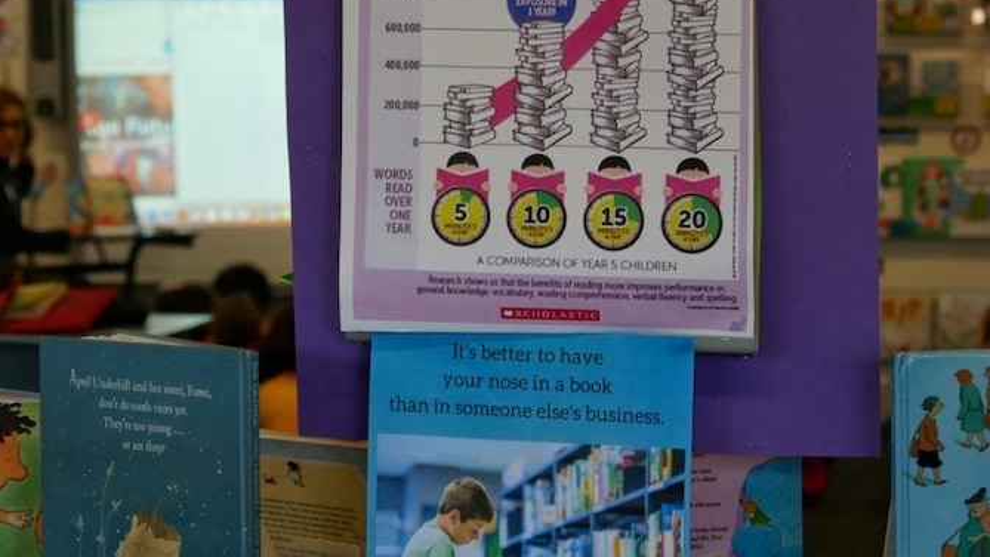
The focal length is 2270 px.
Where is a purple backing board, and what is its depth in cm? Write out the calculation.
Position in the image: (792, 114)
Edge pixels: (289, 8), (875, 179)
Apparent span = √((875 − 289)² + (179 − 8)²) = 610 px
True span ≈ 43.5 cm
Depth = focal length × true span ÷ apparent span = 2270 × 43.5 ÷ 610 = 161.9 cm
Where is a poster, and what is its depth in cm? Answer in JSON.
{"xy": [549, 36], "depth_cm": 161.2}
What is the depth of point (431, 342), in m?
1.603
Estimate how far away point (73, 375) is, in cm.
161.5
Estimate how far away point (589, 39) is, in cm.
161.1
